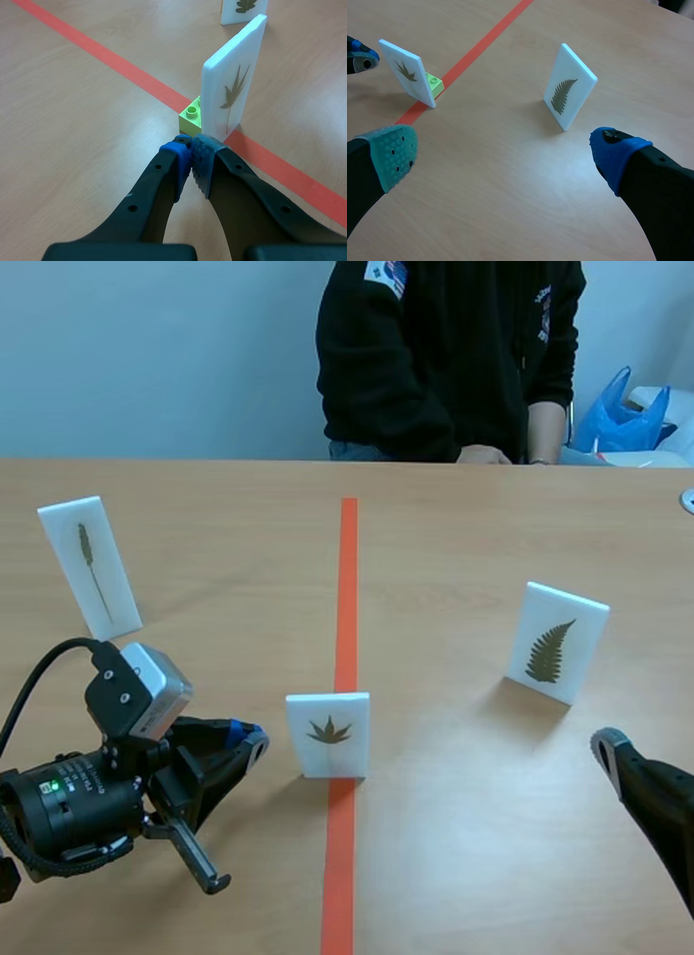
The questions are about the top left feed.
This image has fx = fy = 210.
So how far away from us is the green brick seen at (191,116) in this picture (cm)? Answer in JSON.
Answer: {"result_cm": 16.9}
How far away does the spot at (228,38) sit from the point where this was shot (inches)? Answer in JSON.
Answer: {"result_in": 10.3}
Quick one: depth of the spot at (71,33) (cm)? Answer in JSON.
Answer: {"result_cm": 26.6}
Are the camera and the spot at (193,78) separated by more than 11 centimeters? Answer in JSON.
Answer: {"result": true}
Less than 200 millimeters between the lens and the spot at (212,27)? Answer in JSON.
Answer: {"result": false}
